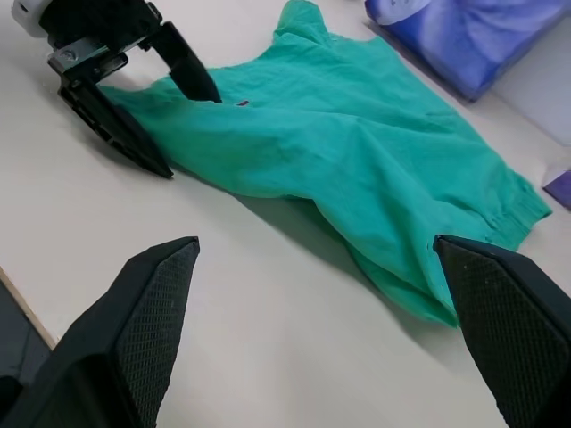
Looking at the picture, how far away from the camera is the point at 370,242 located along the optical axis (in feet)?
0.730

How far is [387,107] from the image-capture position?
356 millimetres

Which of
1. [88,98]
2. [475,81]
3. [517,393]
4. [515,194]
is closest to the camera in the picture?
[517,393]

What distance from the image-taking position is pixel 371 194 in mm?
233

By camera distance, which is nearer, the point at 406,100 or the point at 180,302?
the point at 180,302

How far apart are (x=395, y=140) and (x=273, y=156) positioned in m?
0.154

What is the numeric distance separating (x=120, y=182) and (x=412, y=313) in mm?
201

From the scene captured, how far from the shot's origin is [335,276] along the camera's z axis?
0.232 m

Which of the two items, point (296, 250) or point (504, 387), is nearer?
point (504, 387)

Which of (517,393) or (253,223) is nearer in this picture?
(517,393)

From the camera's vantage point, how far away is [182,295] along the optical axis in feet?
0.289

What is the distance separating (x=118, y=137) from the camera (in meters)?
0.220

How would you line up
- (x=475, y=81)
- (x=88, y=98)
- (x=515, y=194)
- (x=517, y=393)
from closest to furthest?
(x=517, y=393)
(x=88, y=98)
(x=515, y=194)
(x=475, y=81)

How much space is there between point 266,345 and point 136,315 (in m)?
0.137

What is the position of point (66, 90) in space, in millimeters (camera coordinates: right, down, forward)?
(-132, -76, 215)

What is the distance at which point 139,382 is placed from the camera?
64mm

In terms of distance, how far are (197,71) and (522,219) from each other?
0.325 metres

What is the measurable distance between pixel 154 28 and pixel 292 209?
14.9cm

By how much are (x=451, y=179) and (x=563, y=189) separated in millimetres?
238

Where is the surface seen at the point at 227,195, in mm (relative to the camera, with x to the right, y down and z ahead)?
(-36, -12, 241)

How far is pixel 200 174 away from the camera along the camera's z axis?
0.789 feet

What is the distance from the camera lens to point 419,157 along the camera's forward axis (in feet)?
1.083

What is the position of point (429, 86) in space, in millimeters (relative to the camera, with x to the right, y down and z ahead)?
(225, -192, 529)
